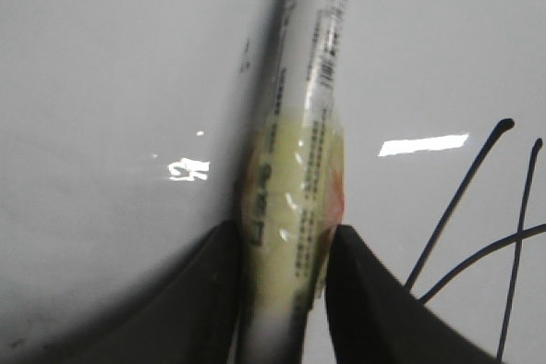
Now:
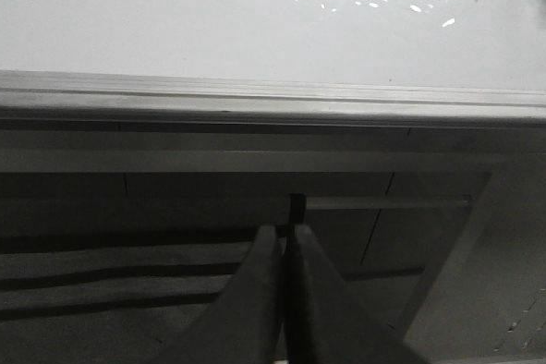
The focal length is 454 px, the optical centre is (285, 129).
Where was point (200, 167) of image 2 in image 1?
out of view
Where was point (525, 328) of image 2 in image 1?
out of view
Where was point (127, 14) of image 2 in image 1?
out of view
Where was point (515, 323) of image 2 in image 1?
out of view
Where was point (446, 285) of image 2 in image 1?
out of view
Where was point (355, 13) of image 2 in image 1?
out of view
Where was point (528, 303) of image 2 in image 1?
out of view
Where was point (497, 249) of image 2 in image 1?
out of view
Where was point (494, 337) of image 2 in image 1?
out of view
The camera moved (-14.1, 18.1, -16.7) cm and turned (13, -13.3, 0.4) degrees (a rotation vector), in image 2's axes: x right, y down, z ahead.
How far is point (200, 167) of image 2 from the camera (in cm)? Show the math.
Same point in image 1: out of view, so can't triangulate
Depth ≈ 27.5 cm
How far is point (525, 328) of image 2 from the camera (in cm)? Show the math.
Same point in image 1: out of view, so can't triangulate
Depth ≈ 54.9 cm
